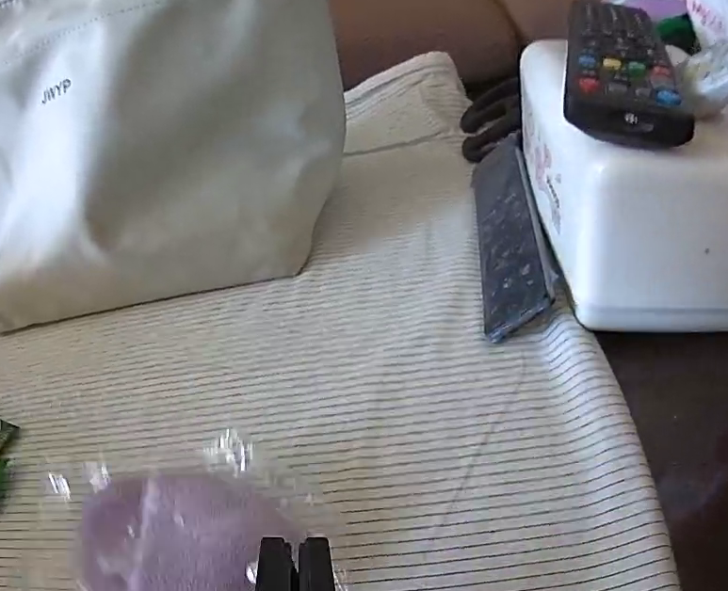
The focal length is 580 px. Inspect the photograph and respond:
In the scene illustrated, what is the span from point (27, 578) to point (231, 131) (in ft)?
0.800

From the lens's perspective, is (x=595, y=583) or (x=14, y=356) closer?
(x=595, y=583)

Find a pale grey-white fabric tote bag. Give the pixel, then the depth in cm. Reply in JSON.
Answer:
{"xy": [123, 110], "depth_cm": 27.7}

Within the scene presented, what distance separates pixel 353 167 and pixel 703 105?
26.9cm

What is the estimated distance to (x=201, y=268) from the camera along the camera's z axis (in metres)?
0.321

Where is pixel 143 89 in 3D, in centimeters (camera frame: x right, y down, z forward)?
(-10.9, -11.1, 27.5)

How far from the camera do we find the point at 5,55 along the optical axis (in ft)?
0.882

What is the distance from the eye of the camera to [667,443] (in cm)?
20.8

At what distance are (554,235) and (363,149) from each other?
8.36 inches

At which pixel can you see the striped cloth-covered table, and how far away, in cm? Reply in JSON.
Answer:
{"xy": [482, 478], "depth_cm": 21.0}

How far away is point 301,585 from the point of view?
9.7 cm

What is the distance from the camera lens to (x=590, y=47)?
227 millimetres

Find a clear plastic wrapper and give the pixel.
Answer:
(165, 554)

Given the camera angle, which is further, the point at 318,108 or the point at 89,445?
the point at 318,108

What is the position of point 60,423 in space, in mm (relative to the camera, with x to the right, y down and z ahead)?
(-157, 62, 268)

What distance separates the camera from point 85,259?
0.309m

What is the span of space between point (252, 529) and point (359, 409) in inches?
3.02

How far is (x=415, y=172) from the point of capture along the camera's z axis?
1.332 feet

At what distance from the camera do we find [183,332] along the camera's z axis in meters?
0.309

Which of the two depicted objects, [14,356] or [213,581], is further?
[14,356]
